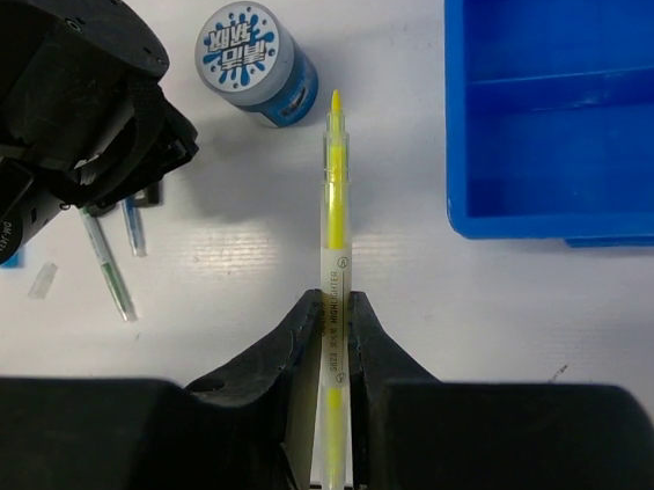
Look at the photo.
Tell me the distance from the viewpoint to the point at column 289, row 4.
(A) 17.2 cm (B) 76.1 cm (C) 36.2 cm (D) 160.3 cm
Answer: (C)
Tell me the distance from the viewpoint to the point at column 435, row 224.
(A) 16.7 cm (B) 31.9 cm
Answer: (B)
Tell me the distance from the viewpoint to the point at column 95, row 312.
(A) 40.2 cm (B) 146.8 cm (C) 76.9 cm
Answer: (A)
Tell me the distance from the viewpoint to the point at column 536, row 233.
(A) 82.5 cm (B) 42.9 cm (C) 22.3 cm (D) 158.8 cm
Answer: (C)
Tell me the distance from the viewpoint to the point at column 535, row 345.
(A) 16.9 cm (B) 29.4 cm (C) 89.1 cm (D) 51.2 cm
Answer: (B)
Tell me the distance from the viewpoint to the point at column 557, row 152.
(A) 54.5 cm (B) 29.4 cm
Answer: (B)
